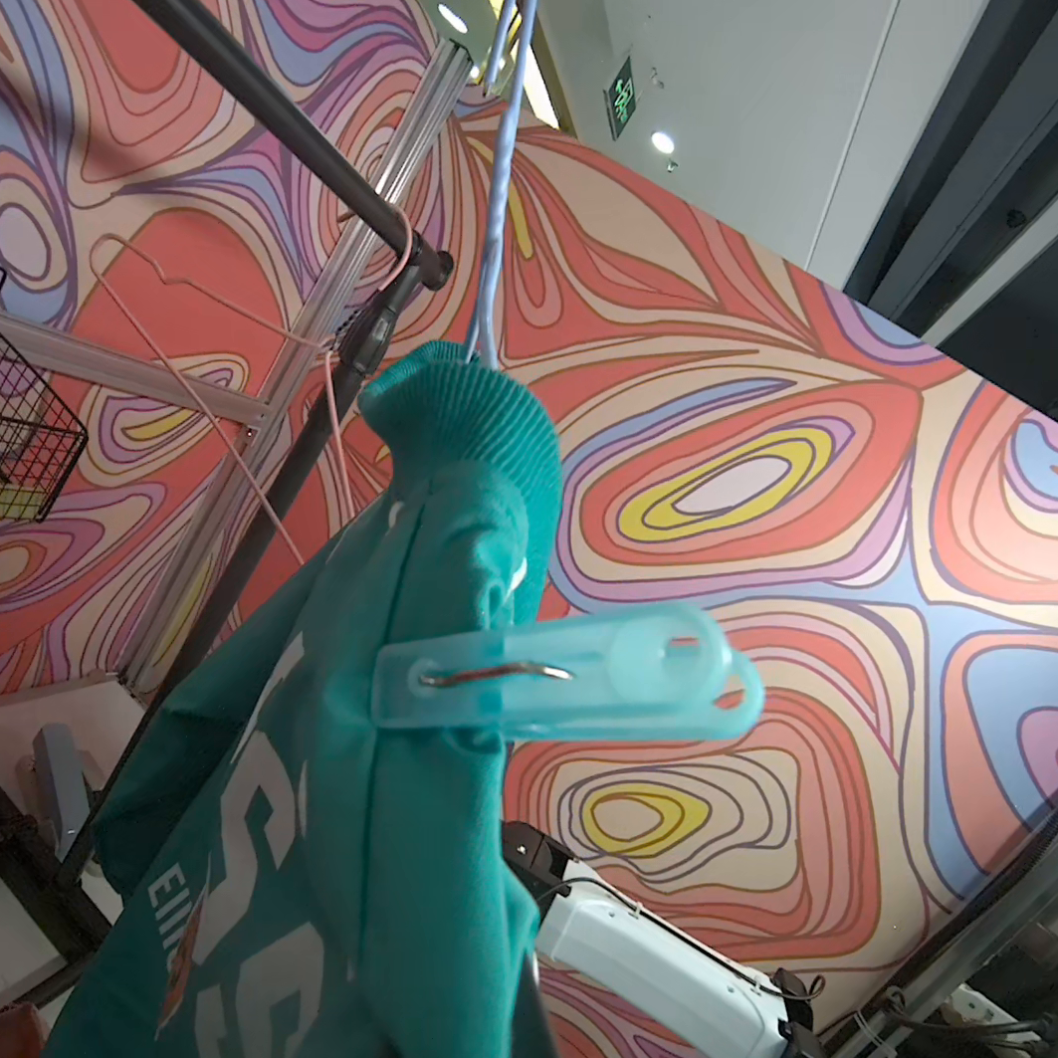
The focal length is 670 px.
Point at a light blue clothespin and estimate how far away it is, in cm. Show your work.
Location: (564, 683)
Edges: (567, 619), (567, 740)
Apparent size = 740 - 619 = 121 px
Real size: about 1.4 cm
Distance from the camera = focal length * real size / apparent size = 670 * 1.4 / 121 = 7.8 cm
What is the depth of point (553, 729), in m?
0.084
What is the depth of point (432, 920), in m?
0.076
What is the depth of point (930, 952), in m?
0.711
